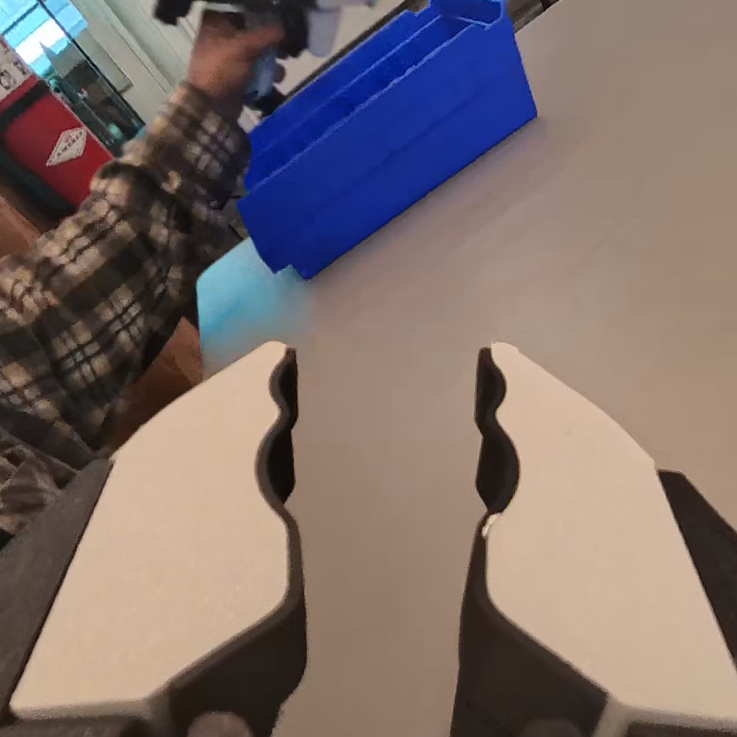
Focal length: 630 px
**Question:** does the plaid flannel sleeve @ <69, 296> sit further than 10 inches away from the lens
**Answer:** Yes

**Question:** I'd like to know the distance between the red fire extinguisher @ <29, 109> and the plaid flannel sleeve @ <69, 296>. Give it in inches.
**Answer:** Approximately 14.2 inches

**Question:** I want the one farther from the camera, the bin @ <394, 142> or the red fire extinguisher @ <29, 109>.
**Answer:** The red fire extinguisher

